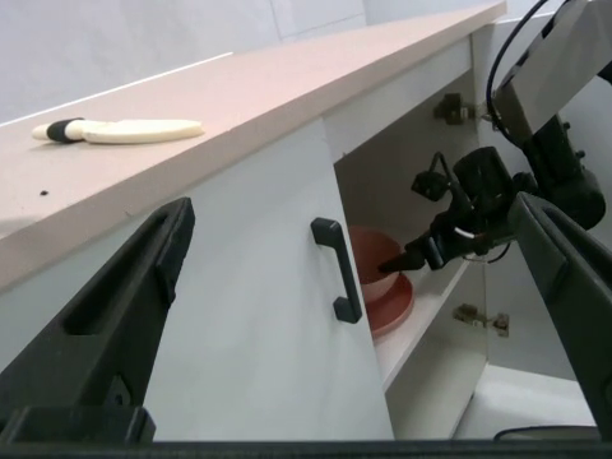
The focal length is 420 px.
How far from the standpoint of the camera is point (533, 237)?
113 mm

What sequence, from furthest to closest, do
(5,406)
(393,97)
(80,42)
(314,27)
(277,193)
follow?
1. (314,27)
2. (80,42)
3. (393,97)
4. (277,193)
5. (5,406)

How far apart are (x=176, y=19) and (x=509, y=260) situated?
0.795 meters

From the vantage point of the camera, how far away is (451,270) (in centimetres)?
66.2

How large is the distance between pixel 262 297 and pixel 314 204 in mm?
76

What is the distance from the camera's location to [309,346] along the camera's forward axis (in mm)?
319

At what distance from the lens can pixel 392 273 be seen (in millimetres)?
600

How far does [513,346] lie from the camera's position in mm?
778

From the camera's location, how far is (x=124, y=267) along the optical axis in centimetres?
9.9

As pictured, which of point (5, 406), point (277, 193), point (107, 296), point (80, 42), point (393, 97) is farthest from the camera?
point (80, 42)

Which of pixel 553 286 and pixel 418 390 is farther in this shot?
pixel 418 390

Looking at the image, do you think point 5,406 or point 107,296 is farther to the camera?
point 107,296

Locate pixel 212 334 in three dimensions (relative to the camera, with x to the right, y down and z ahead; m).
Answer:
(-0.053, 0.061, 0.244)

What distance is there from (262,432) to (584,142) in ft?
1.857

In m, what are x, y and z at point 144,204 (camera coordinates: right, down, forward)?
(-0.073, -0.011, 0.194)

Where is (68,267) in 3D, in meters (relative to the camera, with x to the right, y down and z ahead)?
(-0.099, 0.016, 0.179)

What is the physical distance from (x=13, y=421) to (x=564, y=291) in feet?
0.371

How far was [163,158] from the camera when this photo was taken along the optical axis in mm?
202

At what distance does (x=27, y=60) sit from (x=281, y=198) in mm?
642

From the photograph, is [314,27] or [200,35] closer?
[200,35]

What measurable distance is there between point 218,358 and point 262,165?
118 millimetres

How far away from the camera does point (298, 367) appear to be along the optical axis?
1.026 feet

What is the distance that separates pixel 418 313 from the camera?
0.590 meters
